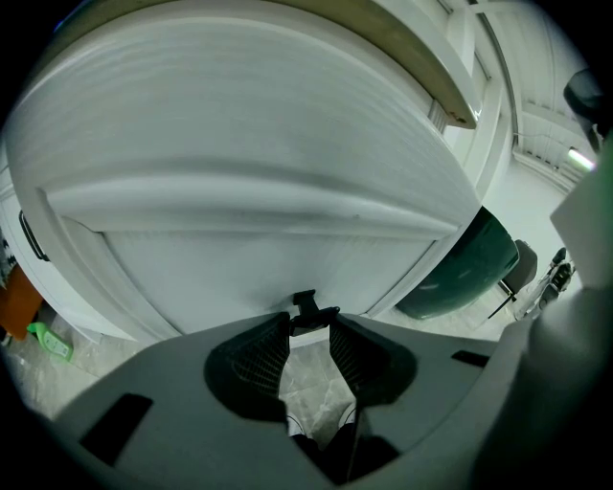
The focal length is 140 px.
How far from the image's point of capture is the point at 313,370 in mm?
410

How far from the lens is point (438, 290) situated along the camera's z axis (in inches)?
20.73

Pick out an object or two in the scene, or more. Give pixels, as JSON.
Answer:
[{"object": "dark green tub", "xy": [460, 273]}, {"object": "black handle", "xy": [30, 235]}]

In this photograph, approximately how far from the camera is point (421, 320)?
69.9cm

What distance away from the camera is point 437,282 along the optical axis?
1.713ft
